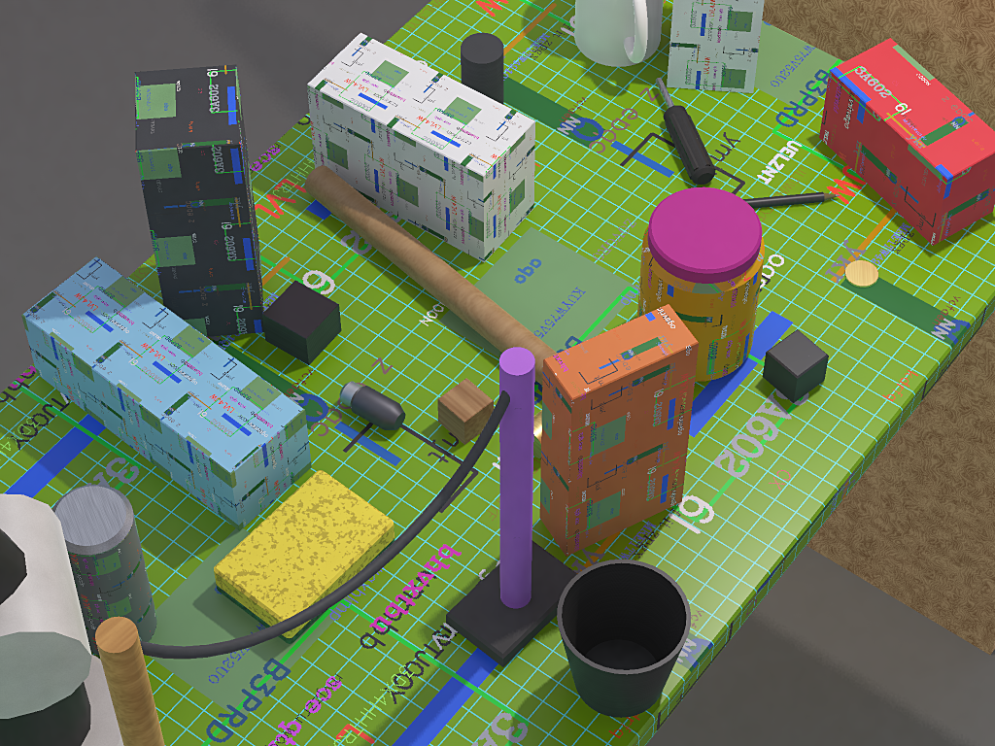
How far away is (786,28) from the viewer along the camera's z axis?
6.914ft

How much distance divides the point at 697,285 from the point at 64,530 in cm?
46.1

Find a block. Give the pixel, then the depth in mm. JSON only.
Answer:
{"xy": [301, 322], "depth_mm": 1706}

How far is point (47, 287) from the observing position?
9.470ft

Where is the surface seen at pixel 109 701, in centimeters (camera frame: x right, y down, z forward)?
(-24.8, 21.0, 151.5)

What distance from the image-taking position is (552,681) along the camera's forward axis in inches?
61.55

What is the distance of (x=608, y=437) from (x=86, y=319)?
1.277ft

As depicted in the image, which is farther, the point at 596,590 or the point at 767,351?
the point at 767,351

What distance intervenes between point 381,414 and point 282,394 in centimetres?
8.5

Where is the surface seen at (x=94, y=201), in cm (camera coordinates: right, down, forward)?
(-50.5, -21.5, 297.0)

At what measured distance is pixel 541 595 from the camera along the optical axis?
1586 millimetres

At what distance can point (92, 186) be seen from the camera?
2.98 meters

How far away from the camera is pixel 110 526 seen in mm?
1478

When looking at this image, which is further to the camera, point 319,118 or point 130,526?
point 319,118

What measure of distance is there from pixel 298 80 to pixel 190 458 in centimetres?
154.9

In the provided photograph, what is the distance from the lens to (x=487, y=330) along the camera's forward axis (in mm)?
1717

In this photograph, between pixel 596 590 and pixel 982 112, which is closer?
pixel 596 590

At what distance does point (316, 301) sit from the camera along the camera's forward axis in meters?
1.72
